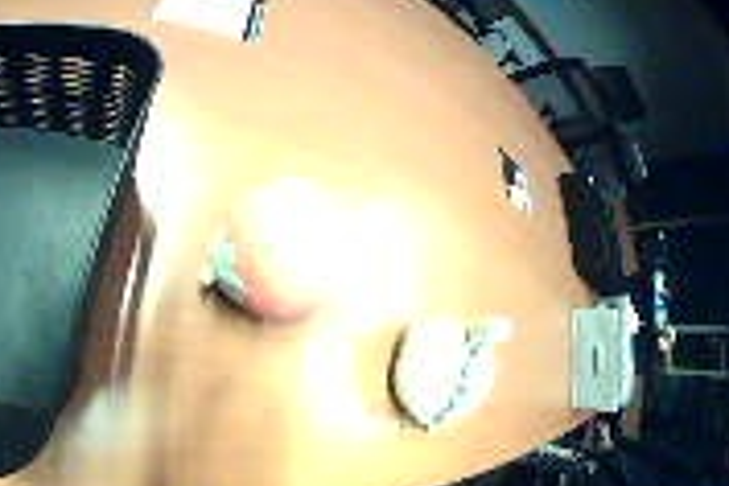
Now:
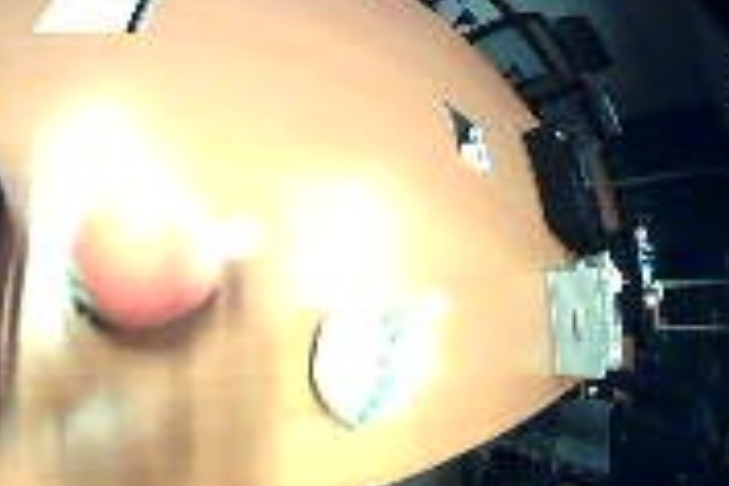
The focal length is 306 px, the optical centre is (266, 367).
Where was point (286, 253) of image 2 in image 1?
[378, 268]
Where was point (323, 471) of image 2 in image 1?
[388, 468]
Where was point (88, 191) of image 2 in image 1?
[219, 184]
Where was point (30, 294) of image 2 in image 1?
[157, 268]
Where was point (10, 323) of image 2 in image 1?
[133, 293]
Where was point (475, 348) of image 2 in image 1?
[512, 371]
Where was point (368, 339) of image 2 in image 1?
[453, 349]
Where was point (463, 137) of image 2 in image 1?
[510, 178]
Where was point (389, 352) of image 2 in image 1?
[468, 361]
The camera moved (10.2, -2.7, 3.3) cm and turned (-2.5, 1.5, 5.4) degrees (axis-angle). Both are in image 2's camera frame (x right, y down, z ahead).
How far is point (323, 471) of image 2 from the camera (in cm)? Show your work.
In image 1: (388, 468)
Lens distortion: too large to triangulate
Depth: about 38.5 cm
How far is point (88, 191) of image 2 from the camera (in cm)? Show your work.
In image 1: (219, 184)
Lens distortion: too large to triangulate
Depth: about 25.3 cm
